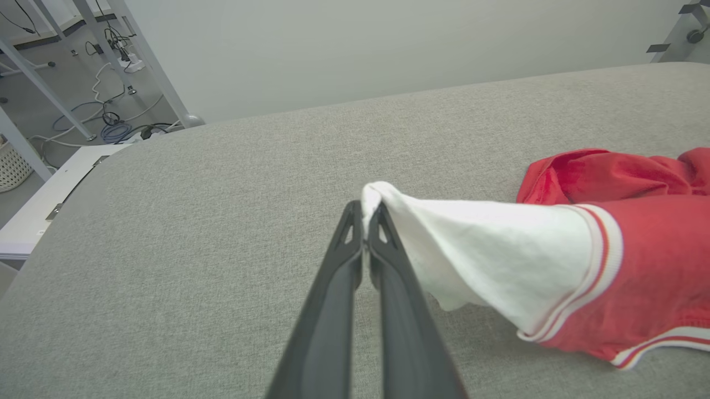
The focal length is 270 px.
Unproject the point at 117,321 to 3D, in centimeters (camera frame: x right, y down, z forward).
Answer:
(-18.4, 10.2, 20.2)

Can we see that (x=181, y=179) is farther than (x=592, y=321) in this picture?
Yes

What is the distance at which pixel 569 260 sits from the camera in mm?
107

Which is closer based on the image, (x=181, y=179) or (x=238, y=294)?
(x=238, y=294)

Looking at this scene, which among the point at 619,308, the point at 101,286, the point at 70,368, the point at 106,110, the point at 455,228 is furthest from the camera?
the point at 106,110

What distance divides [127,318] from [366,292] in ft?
0.616

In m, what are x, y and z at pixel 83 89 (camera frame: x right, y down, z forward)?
(-1.448, -0.543, 1.372)

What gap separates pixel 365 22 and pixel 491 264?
542mm

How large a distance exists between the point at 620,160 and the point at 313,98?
0.554m

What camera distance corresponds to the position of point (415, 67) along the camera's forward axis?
598 millimetres

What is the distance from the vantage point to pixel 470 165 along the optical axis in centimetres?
27.2

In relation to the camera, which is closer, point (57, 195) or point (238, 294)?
point (238, 294)

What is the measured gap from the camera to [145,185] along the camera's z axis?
11.98 inches

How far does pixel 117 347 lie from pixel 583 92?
579mm

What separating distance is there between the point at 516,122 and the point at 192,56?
583 millimetres

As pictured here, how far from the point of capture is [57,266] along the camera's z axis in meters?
0.246

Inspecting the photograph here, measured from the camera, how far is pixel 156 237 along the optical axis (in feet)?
0.823

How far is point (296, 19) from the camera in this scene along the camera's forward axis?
0.497m

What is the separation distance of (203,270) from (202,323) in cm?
4.4

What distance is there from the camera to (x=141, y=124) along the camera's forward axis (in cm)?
107.6

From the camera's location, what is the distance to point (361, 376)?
0.552ft

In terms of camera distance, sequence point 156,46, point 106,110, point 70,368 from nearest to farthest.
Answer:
1. point 70,368
2. point 156,46
3. point 106,110

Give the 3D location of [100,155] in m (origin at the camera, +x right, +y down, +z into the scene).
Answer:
(-0.655, -0.091, 0.672)
